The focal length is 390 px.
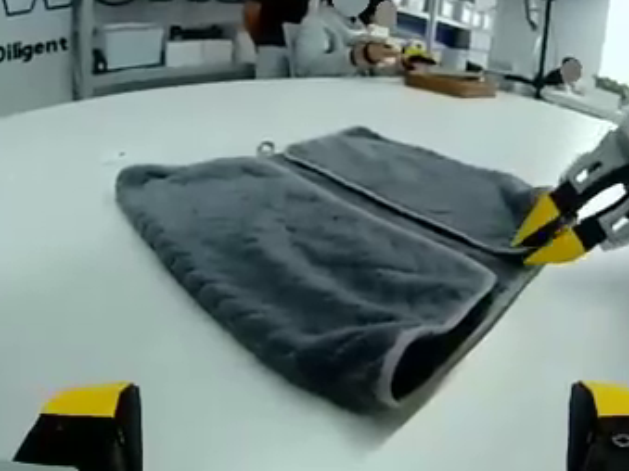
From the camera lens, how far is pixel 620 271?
0.918 feet

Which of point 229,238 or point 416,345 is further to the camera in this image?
point 229,238

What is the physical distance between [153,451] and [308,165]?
1.147ft

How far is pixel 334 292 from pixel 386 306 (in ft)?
0.10

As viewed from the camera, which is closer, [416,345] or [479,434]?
[479,434]

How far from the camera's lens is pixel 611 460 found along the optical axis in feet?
0.19

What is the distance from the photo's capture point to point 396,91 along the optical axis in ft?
3.88

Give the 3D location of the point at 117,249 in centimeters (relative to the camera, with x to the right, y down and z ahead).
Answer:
(-15.1, 1.2, 27.5)

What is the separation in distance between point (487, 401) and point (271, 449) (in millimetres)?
107

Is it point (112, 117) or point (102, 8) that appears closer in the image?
point (112, 117)

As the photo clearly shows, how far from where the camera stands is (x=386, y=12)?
1.97 m

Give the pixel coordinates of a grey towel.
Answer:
[310,247]

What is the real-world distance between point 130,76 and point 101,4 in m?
0.69

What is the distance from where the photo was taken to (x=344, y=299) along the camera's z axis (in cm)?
21.5

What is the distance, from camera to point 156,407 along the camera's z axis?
6.35 inches

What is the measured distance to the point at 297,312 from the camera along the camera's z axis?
21.0 cm

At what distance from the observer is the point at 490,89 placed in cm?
138.8

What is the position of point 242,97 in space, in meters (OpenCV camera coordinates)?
(-0.177, -0.326, 0.888)
